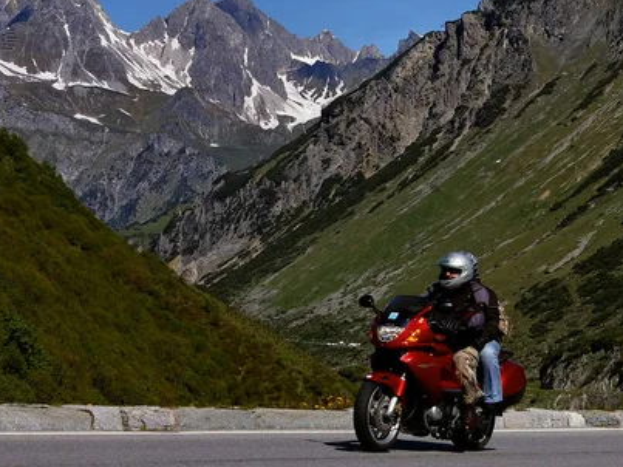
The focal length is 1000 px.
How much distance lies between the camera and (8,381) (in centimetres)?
2088

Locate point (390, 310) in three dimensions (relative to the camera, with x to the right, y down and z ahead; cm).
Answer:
(105, 102, 1338)

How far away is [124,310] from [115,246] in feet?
15.9

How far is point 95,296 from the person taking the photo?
28193 millimetres

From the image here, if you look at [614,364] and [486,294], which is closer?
[486,294]

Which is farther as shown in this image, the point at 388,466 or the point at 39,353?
the point at 39,353

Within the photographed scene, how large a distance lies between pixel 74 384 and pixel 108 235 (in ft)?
39.0

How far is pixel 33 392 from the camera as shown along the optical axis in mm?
21174

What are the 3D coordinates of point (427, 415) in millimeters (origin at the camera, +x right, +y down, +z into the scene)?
(1534, 2401, 13297)

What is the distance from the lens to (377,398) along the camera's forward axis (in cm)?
1304

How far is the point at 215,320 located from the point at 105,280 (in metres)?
4.71

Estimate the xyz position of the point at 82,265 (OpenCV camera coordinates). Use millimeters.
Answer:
(-6730, 931, 29671)

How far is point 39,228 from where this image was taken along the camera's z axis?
30.1 m

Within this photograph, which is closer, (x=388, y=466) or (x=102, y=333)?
(x=388, y=466)

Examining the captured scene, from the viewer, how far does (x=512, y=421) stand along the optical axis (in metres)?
19.9

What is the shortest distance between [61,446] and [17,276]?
1405cm

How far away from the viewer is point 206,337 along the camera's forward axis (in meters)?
31.2

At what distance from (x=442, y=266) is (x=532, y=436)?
5.15 metres

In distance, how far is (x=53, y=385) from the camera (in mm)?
22030

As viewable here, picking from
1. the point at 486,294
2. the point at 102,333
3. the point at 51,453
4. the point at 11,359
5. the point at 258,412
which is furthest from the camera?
the point at 102,333

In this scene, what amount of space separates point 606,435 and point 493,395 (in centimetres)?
531

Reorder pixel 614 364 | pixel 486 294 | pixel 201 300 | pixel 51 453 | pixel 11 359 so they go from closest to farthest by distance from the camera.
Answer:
pixel 51 453 < pixel 486 294 < pixel 11 359 < pixel 201 300 < pixel 614 364

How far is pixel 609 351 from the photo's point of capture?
74.2 meters
